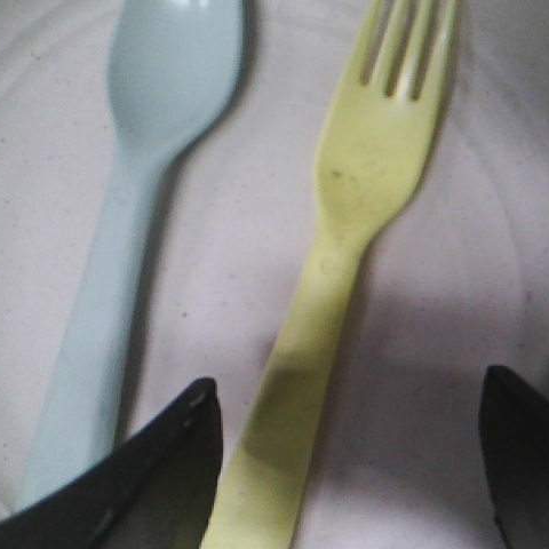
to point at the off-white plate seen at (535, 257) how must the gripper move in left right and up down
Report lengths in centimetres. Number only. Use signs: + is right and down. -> [+4, -3]
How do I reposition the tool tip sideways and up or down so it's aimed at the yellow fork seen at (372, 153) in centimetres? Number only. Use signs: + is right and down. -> [+0, -5]
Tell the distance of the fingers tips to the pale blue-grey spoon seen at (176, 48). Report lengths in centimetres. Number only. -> 9
